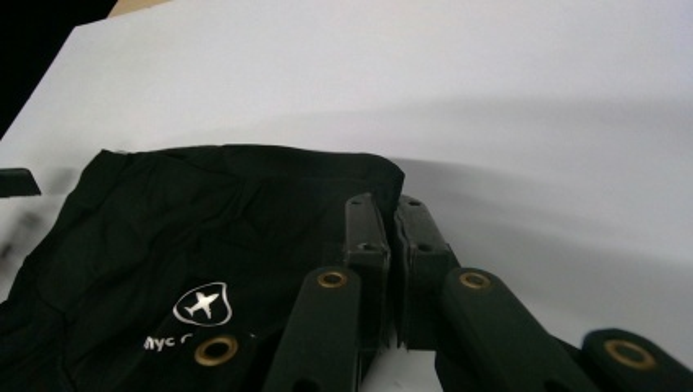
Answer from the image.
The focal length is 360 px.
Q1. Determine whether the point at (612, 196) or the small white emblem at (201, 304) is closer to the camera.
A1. the point at (612, 196)

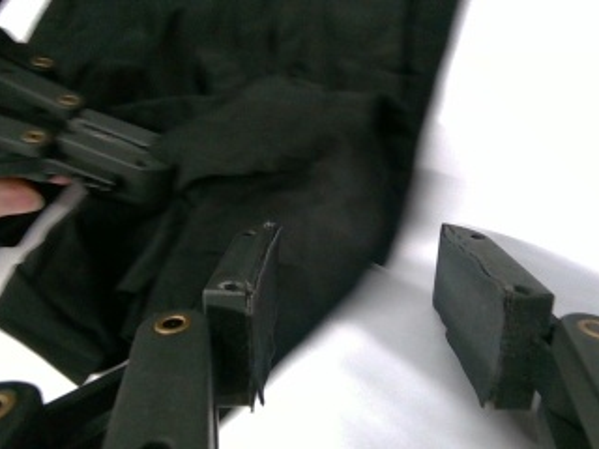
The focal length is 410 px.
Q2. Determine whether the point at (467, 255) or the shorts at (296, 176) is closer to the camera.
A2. the point at (467, 255)

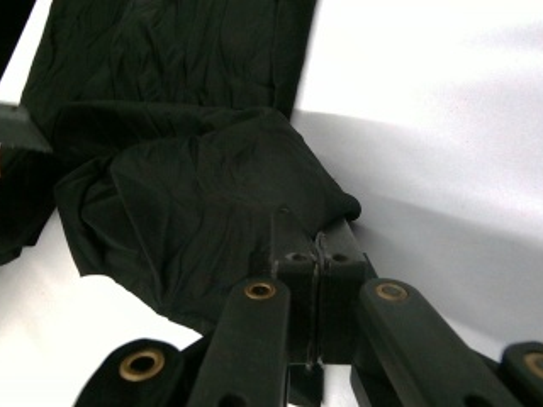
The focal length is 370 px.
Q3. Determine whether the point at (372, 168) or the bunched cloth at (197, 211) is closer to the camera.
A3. the point at (372, 168)

